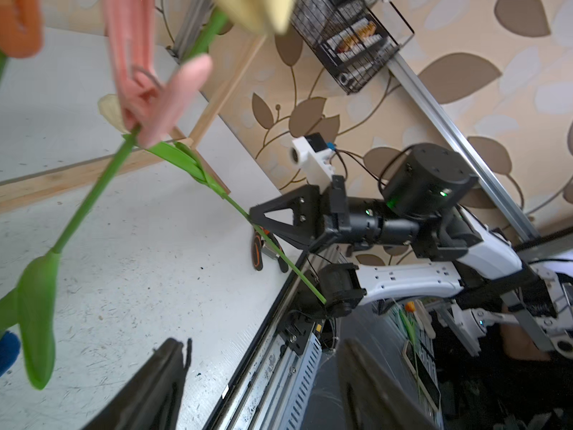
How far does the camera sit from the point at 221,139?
0.662 meters

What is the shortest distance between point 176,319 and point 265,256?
0.240 m

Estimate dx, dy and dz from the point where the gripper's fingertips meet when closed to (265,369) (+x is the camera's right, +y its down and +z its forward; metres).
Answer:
(-0.029, 0.200, 0.318)

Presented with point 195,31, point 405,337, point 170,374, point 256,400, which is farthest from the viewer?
point 405,337

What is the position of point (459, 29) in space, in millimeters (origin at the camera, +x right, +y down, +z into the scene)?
(355, -362, 536)

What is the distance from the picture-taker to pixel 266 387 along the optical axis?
1.321 feet

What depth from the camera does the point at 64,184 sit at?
0.307 m

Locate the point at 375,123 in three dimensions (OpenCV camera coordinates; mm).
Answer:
(231, -227, 662)

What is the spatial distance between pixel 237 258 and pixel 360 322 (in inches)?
15.76

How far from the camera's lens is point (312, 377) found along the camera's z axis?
1.553ft

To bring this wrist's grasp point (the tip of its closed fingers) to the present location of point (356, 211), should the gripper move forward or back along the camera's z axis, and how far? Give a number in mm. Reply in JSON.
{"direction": "forward", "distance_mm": 193}

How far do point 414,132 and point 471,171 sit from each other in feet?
1.403

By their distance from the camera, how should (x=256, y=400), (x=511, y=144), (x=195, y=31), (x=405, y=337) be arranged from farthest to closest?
1. (x=405, y=337)
2. (x=195, y=31)
3. (x=511, y=144)
4. (x=256, y=400)

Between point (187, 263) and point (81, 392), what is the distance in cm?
20.0

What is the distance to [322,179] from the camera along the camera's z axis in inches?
11.90

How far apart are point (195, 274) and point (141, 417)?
1.221ft

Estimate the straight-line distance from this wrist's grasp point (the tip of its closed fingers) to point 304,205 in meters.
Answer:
0.204

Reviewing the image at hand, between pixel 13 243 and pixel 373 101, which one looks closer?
pixel 13 243

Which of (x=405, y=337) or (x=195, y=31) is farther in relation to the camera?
(x=405, y=337)

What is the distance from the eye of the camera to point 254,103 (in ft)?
2.484

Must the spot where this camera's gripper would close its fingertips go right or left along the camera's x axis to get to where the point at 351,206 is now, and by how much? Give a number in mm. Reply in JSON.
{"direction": "right", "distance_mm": 84}

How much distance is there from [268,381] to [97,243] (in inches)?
13.40

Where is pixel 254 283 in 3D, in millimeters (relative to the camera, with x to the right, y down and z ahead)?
(-67, 132, 492)

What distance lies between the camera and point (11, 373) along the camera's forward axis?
0.214 meters

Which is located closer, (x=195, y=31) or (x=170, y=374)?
(x=170, y=374)

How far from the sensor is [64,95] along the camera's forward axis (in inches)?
15.54

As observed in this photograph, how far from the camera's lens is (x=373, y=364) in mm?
79
